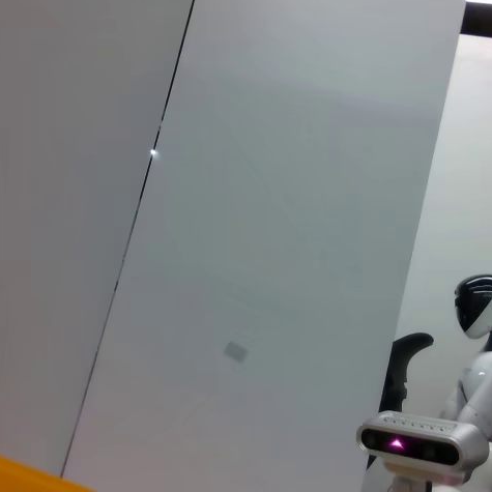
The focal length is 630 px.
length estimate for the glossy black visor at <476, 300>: 0.17 metres
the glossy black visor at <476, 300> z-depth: 2.06 metres
